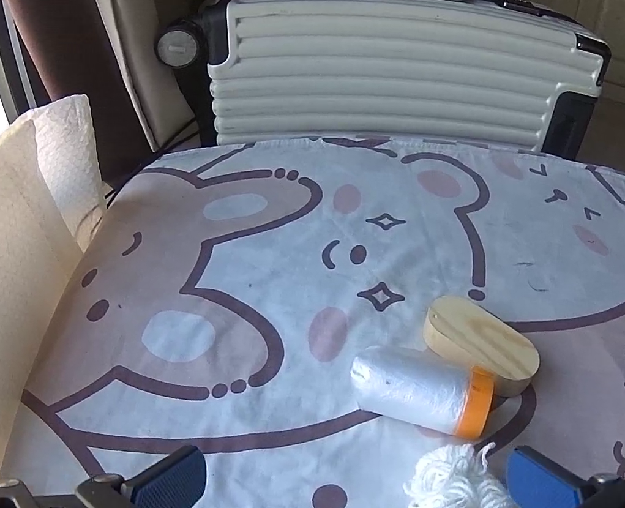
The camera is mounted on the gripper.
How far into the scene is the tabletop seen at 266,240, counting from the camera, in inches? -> about 17.0in
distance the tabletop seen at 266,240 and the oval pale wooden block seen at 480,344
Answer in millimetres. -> about 219mm
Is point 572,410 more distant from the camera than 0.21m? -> yes
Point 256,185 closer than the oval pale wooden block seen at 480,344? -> no
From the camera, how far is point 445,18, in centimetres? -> about 45.3cm
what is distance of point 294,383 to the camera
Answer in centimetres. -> about 31.7cm
